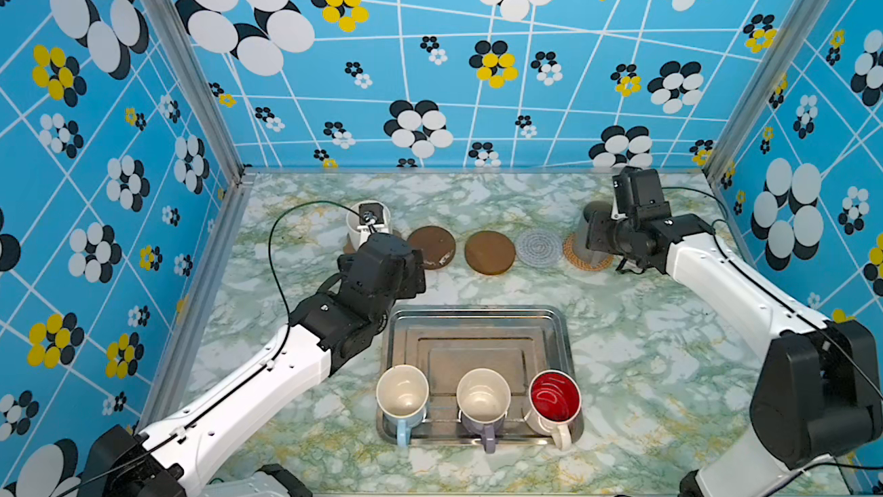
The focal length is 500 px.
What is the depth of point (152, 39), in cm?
93.4
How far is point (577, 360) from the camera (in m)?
0.929
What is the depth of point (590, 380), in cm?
89.9
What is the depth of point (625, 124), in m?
1.167
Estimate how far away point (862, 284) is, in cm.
83.0
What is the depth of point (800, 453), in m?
0.459
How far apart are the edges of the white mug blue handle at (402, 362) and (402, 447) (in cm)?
12.5
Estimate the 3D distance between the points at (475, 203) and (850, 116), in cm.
70.9
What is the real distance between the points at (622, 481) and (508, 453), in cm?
18.1
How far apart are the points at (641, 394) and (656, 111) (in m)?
0.629
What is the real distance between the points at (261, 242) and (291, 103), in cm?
31.6
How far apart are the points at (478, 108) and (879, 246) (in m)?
0.765
